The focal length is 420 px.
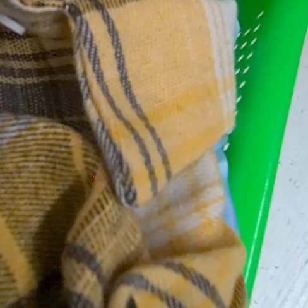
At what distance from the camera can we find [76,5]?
9.3cm

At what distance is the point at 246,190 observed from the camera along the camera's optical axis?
0.17 meters

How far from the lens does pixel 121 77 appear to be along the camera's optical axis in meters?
0.09

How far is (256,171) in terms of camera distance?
170 mm

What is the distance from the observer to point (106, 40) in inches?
3.66

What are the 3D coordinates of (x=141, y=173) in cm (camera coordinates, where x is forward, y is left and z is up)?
(9.4, 0.3, -0.3)

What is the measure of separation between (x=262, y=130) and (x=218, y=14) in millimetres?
71

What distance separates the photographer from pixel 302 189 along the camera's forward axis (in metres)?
0.28

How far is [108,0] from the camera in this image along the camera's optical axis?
9.5cm

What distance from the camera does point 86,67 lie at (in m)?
0.09

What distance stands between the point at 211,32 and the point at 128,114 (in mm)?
34

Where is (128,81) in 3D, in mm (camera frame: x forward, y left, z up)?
(95, 6, 16)

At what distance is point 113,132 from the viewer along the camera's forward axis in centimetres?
9.2

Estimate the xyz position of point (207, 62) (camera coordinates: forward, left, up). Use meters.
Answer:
(0.109, -0.013, 0.022)
